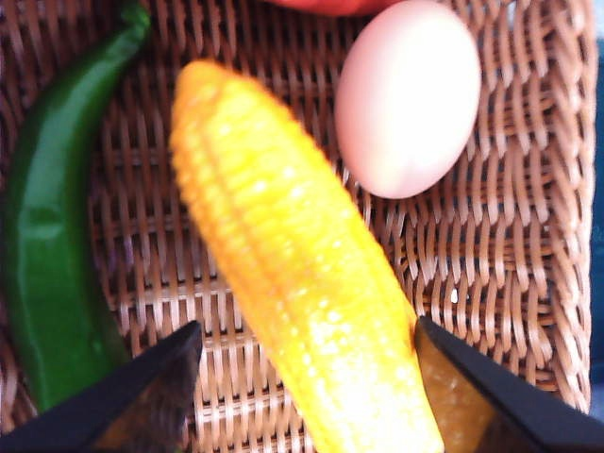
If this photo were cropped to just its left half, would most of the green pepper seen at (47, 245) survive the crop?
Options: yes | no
yes
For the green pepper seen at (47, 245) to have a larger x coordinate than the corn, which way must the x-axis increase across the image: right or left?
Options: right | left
left
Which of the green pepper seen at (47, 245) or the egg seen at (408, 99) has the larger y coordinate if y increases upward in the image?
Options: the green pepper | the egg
the egg
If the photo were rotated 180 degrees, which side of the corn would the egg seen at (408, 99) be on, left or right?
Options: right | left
left
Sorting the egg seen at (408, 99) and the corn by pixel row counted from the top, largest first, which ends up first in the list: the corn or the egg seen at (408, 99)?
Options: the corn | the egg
the corn
